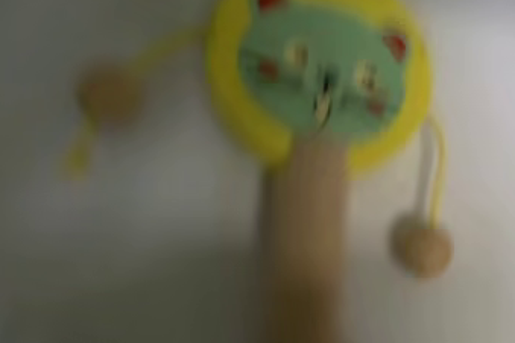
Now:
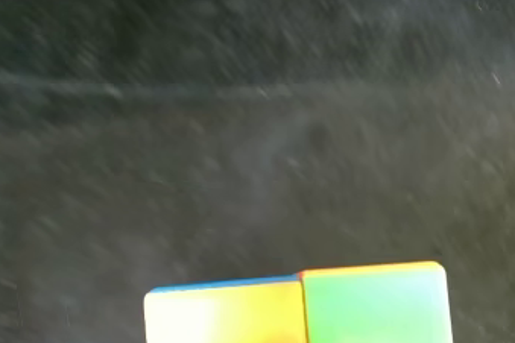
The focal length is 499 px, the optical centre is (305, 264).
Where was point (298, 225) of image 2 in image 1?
out of view
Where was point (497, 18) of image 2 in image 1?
out of view
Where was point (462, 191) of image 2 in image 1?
out of view
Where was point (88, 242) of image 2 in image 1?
out of view
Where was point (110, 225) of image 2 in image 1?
out of view
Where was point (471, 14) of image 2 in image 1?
out of view
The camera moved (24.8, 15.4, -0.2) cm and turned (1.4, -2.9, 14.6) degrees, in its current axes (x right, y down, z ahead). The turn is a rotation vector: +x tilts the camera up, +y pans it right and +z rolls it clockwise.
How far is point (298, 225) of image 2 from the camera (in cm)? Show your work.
Same point in image 1: out of view, so can't triangulate
Depth by eye ~ 24.3 cm
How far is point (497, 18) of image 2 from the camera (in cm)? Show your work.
Same point in image 1: out of view, so can't triangulate
Depth by eye ~ 29.2 cm
